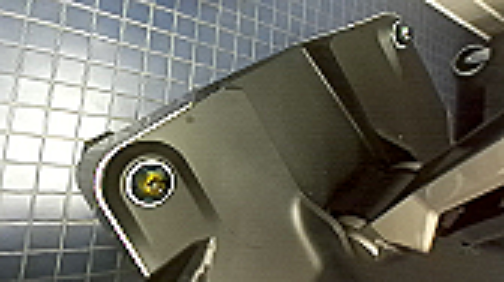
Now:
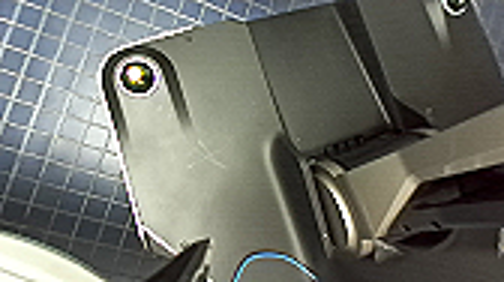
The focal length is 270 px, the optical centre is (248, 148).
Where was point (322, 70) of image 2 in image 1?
[312, 118]
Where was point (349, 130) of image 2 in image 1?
[346, 170]
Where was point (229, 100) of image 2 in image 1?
[247, 177]
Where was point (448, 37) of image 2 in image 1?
[401, 69]
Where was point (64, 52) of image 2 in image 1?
out of view
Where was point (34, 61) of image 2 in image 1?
out of view
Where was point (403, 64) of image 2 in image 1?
[377, 101]
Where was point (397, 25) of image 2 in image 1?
[365, 65]
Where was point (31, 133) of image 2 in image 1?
out of view
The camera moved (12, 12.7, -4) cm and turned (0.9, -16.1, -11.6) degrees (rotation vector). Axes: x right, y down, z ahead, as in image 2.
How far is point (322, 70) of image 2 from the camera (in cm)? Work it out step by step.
In image 1: (312, 118)
Lens distortion: small
With the camera's turn undone = (312, 118) rotated by (-0.9, 16.1, 11.6) degrees = (405, 142)
Parallax in x = 405 − 322 = 83 px
Pixels from centre = 405 − 248 = 157 px
Depth = (focal length × move right − pixels from centre × move ahead) ÷ parallax = (270 × 12 − 157 × (-4)) ÷ 83 = (3240 − (-628)) ÷ 83 = 3868 ÷ 83 = 46.6 cm
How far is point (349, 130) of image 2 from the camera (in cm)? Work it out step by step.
In image 1: (346, 170)
Lens distortion: small
With the camera's turn undone = (346, 170) rotated by (-0.9, 16.1, 11.6) degrees = (436, 209)
Parallax in x = 436 − 349 = 87 px
Pixels from centre = 436 − 248 = 188 px
Depth = (focal length × move right − pixels from centre × move ahead) ÷ parallax = (270 × 12 − 188 × (-4)) ÷ 87 = (3240 − (-752)) ÷ 87 = 3992 ÷ 87 = 45.9 cm
